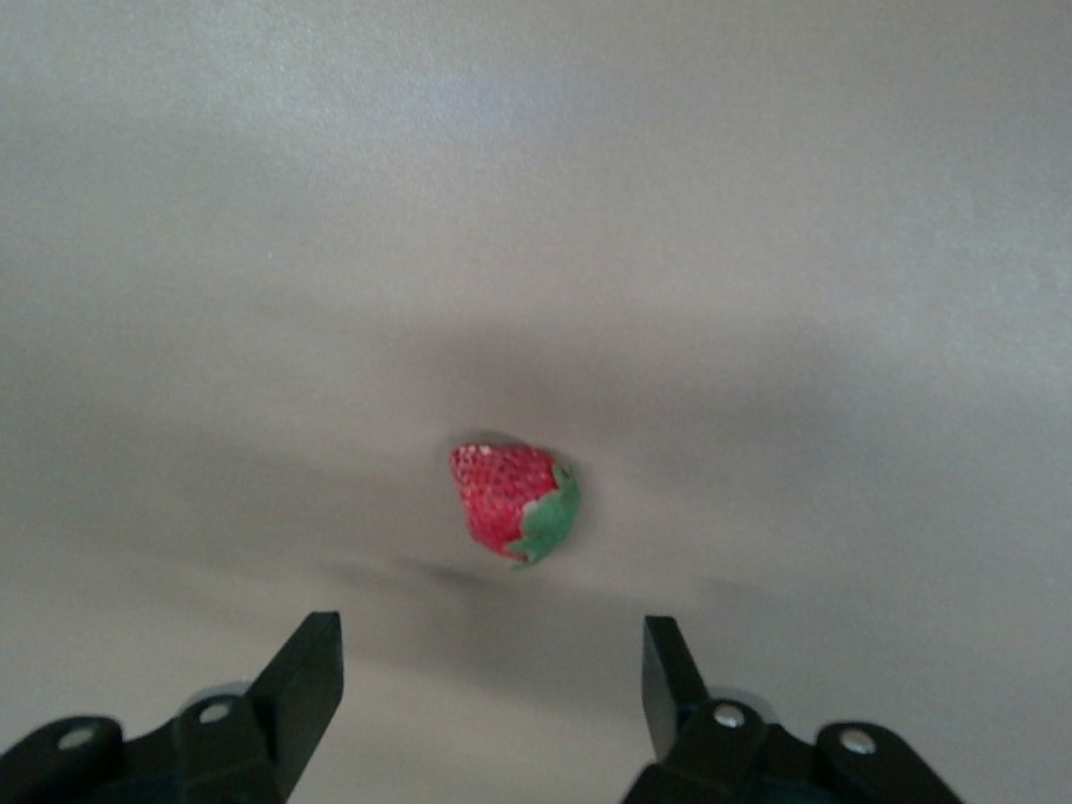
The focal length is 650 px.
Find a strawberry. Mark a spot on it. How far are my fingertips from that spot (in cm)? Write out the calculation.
Where the fingertips would meet: pixel (497, 640), depth ≈ 16.4 cm
Strawberry: pixel (520, 498), depth ≈ 16.4 cm
Forward = object depth - fingertip depth = 16.4 - 16.4 = 0.0 cm
Right of the fingertips ≈ 0.6 cm
Down from the fingertips ≈ -3.6 cm
Distance = √(forward² + right² + down²) = √(0.0² + 0.6² + (-3.6)²) = 3.6 cm
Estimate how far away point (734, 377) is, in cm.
17.9
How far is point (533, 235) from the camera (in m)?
0.17
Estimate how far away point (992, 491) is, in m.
0.19
